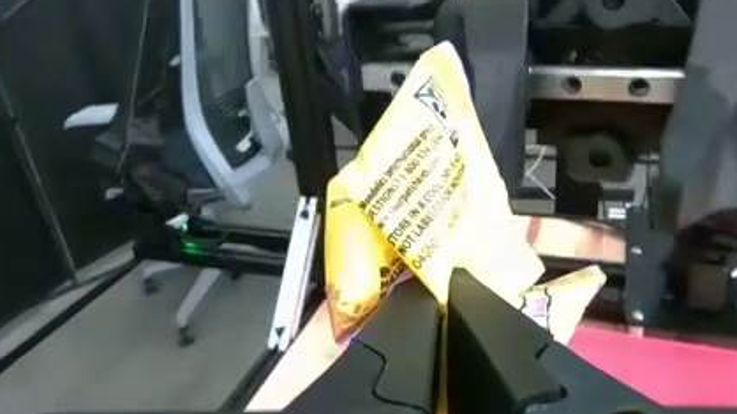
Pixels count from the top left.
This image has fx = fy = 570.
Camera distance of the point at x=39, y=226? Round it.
around 2.1 m

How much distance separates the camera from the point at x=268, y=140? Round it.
around 1.9 m

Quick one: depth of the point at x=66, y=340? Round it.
around 2.0 m

